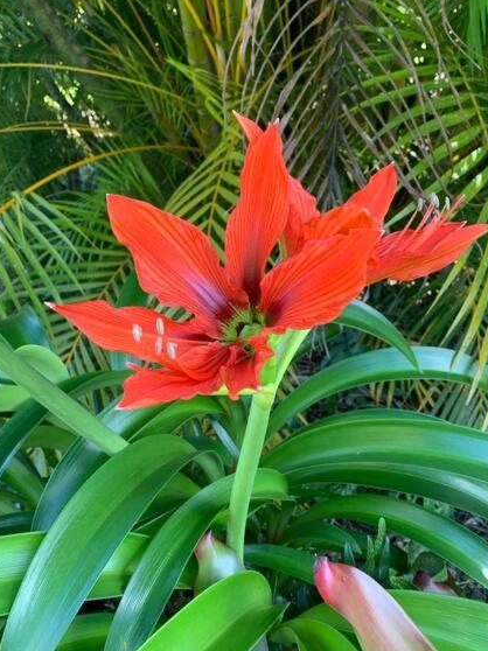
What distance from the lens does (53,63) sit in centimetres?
154

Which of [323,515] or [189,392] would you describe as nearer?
[189,392]

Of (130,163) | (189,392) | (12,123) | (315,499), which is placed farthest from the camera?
(12,123)

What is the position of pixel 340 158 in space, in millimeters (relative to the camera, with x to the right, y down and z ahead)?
(156, -270, 996)

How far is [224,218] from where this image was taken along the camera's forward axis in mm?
1056

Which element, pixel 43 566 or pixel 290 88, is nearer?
pixel 43 566

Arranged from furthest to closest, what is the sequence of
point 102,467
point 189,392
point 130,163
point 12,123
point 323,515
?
point 12,123 > point 130,163 > point 323,515 > point 102,467 > point 189,392

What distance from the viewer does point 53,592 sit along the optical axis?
0.43m

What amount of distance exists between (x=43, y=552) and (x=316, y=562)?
202mm

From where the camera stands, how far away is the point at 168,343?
32 cm

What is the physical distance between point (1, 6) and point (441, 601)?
173cm

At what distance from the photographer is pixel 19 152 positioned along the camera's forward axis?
1.80 meters

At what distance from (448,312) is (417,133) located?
0.49m

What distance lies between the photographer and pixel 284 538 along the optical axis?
741mm

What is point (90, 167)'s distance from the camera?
1.88m

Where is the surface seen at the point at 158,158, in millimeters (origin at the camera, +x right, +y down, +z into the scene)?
(-208, -406, 1505)

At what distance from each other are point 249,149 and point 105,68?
4.17 feet

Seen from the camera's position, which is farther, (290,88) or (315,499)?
(315,499)

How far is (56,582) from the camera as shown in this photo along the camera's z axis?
1.43 feet

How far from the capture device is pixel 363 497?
2.28 ft

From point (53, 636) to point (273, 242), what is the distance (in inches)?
12.3

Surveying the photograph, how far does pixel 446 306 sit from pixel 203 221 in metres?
0.56

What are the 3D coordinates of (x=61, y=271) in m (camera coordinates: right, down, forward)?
(-0.40, -0.12, 1.34)
